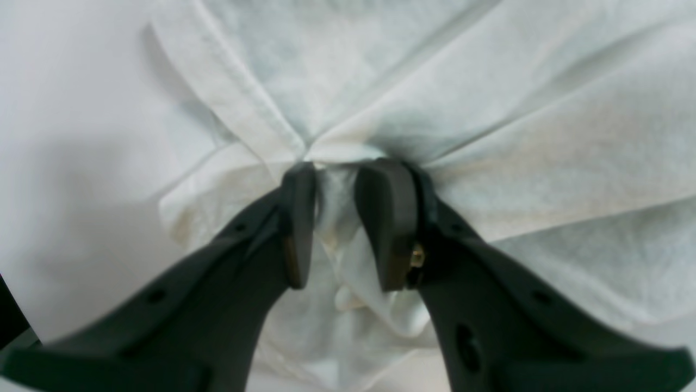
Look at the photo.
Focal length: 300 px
If you stretched a string from point 300,22 straight to point 40,283, how long would it be? Answer in m. Leave out the unit.
0.248

How far back from the lens is point 124,255? Answer in m. Leave out the unit.
0.161

Point 40,283 and point 155,141: which one is nearer to the camera?
point 155,141

Estimate depth: point 69,289. Answer in m. Leave out the unit.
0.190

